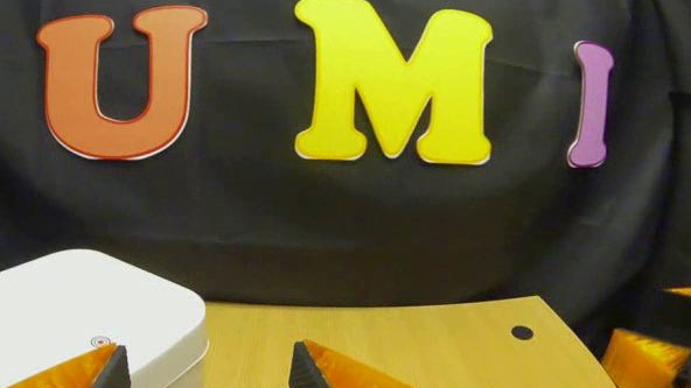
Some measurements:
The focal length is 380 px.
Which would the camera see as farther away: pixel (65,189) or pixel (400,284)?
pixel (400,284)
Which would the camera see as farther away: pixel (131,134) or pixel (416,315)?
pixel (416,315)
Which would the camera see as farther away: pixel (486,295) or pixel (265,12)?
pixel (486,295)
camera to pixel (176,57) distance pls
20.3 inches
